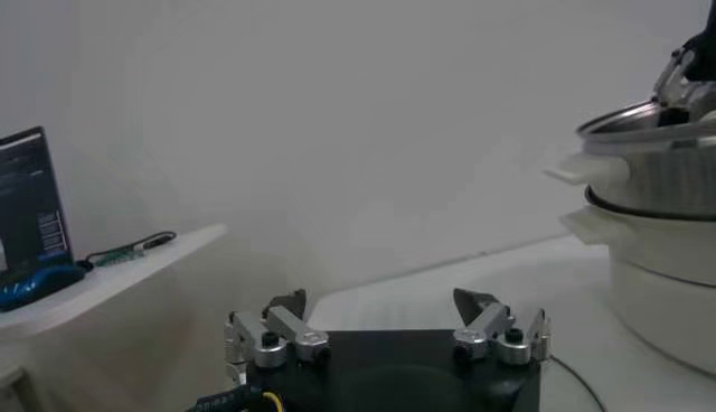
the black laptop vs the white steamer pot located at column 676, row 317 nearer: the white steamer pot
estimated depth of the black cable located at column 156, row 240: 0.60 meters
